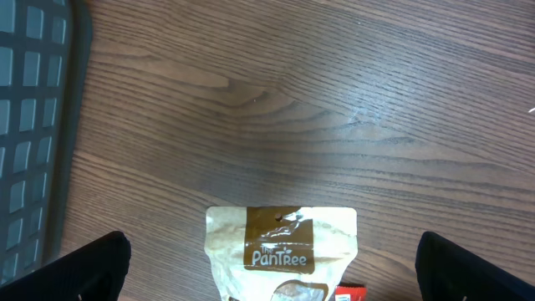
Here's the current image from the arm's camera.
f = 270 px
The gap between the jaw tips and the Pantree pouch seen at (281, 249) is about nineteen centimetres.
